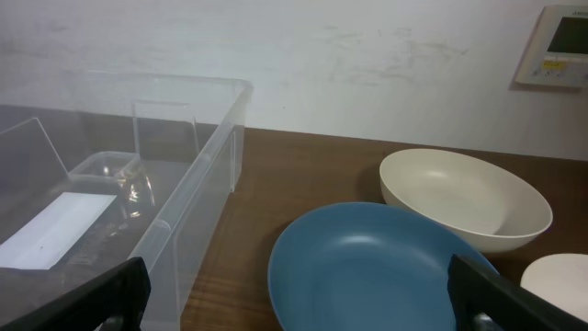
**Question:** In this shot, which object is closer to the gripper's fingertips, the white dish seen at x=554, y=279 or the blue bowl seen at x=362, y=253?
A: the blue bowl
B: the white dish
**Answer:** A

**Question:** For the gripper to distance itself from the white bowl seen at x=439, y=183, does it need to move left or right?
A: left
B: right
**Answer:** A

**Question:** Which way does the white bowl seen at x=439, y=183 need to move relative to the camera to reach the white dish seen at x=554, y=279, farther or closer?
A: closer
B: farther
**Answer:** A

